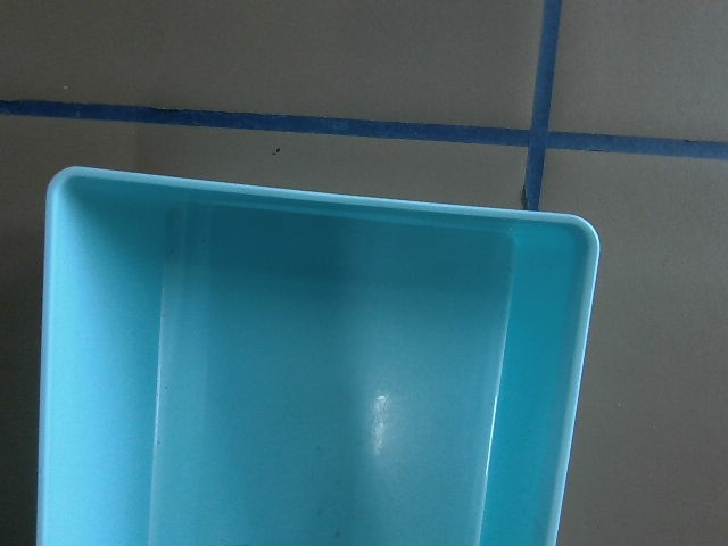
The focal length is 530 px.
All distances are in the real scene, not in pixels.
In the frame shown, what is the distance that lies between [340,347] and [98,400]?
0.141 metres

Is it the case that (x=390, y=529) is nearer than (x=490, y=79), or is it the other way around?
(x=490, y=79)

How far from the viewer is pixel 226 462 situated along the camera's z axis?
35.1cm

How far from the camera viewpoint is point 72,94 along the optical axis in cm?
33.6

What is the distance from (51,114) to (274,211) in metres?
0.158

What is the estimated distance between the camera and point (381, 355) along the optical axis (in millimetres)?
339

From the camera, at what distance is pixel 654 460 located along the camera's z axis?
1.114ft

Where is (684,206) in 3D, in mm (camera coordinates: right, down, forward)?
(196, -40, 323)

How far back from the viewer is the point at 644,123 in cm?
32.0

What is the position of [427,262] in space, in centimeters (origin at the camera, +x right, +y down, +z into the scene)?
(3.9, -0.6, 33.2)

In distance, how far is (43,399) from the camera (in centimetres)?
24.2

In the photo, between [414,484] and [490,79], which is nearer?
[490,79]

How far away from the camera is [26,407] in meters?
0.357

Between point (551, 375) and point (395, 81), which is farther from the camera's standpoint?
point (395, 81)

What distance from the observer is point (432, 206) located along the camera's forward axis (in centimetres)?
22.8

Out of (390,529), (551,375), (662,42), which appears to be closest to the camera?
(551,375)

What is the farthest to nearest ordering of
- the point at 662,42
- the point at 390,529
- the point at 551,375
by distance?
1. the point at 390,529
2. the point at 662,42
3. the point at 551,375

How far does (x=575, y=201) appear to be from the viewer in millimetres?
326

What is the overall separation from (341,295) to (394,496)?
0.454ft

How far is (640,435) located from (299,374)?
224 mm

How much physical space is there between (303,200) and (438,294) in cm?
12.6

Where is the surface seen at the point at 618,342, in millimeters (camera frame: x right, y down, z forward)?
(160, 45, 333)
